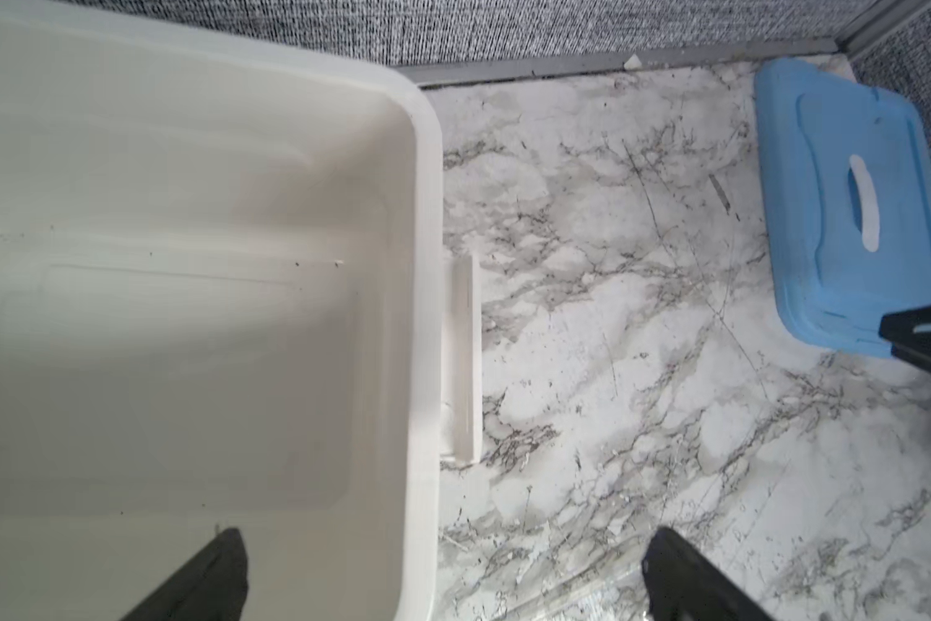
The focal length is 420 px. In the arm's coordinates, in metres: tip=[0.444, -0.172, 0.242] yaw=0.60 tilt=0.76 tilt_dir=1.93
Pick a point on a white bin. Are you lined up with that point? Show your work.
White bin: pixel (138, 215)
Where the gripper would land if lowered straight down: (401, 511)
Error right in the picture ≈ -0.165 m
Error up in the picture ≈ 0.163 m
Picture right, in the arm's axes = (cos(yaw), sin(yaw)) = (cos(0.60), sin(0.60)) = (0.825, 0.565)
Picture up, in the arm's axes = (-sin(yaw), cos(yaw)) = (-0.565, 0.825)
Move = error right × picture right + error up × picture up = -0.165 × (0.825, 0.565) + 0.163 × (-0.565, 0.825) = (-0.228, 0.041) m
Goal = tip + move = (0.444, -0.172) + (-0.228, 0.041) = (0.216, -0.131) m
Length of the move = √((-0.228)² + 0.041²) = 0.232 m
Lined up (within 0.02 m)? 0.232 ≥ 0.02, so no
